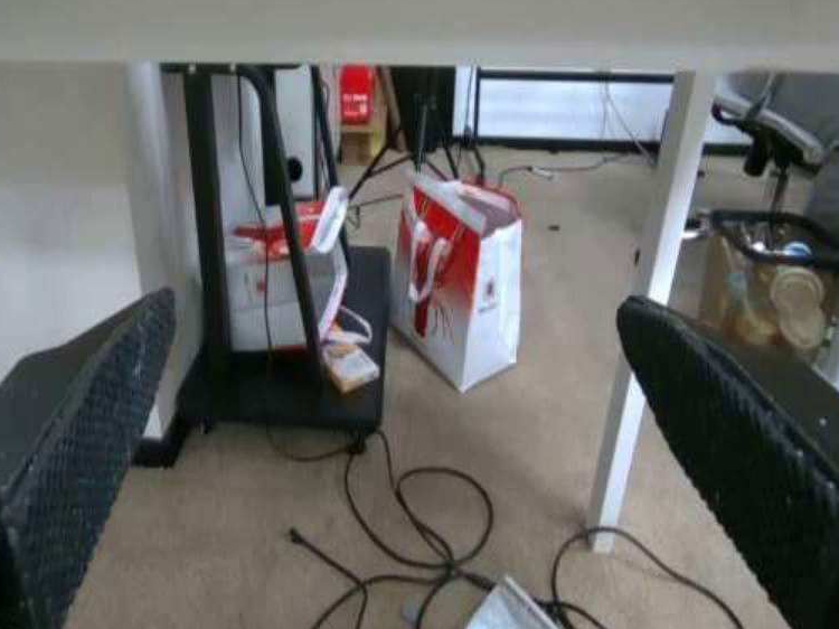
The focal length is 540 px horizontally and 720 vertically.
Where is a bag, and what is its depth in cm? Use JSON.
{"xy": [456, 269], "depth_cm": 116.7}
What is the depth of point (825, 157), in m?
1.22
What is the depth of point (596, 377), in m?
1.28
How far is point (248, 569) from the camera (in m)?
0.87
